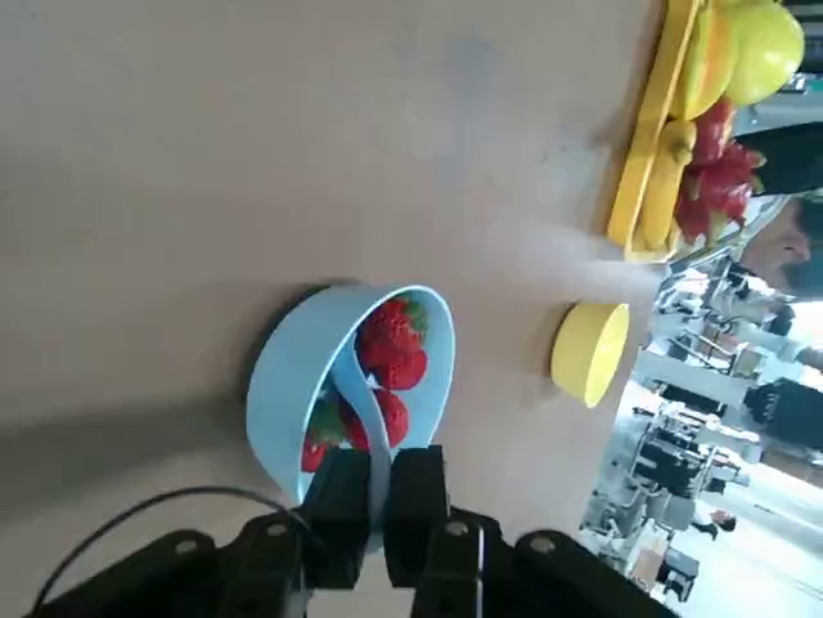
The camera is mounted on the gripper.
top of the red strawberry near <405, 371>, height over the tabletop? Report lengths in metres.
0.041
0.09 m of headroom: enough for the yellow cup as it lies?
yes
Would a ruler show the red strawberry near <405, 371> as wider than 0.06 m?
no
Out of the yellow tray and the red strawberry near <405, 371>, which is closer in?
red strawberry
